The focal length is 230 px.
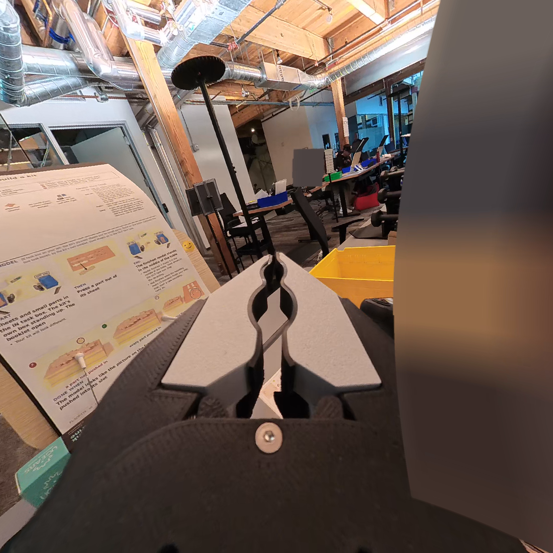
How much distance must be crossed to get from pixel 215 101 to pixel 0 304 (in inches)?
238.29

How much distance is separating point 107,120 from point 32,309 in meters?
4.216

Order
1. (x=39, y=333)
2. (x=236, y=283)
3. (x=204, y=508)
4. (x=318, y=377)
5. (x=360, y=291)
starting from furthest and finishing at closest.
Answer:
1. (x=360, y=291)
2. (x=39, y=333)
3. (x=236, y=283)
4. (x=318, y=377)
5. (x=204, y=508)

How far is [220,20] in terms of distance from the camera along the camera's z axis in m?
2.299

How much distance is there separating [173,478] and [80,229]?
0.462 metres

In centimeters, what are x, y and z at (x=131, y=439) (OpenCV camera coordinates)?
(-3.3, 3.8, 5.4)

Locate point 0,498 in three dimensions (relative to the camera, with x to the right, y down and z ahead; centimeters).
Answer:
(-149.9, 120.2, 125.9)

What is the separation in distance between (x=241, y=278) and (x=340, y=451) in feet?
0.252

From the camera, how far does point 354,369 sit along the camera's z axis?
0.224 ft

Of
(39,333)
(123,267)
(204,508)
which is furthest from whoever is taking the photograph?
(123,267)

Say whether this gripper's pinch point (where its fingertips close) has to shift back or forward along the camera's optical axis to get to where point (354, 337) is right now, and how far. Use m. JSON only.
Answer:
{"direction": "back", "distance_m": 0.074}

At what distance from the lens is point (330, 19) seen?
405.4 centimetres

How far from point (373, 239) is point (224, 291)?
1185 mm

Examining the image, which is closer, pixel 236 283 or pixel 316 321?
pixel 316 321

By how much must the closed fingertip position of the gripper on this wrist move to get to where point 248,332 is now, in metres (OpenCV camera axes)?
(-0.009, 0.034, -0.072)

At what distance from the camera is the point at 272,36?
3849 mm

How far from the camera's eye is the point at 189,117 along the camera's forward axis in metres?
4.787

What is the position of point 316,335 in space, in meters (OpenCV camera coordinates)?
(0.014, 0.020, 0.079)

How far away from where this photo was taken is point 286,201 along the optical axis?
101.50 inches

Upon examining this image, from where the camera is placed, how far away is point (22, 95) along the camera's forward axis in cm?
222.2

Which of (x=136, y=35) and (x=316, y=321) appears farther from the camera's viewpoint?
(x=136, y=35)

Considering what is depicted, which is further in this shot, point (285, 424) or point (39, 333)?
point (39, 333)

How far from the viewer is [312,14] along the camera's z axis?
4.131 m

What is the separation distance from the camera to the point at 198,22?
7.379 ft

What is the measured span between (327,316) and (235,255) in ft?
12.415

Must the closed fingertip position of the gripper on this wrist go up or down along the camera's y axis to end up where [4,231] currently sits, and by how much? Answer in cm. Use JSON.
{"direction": "up", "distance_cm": 4.9}

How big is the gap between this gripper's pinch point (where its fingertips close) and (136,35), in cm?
322.3
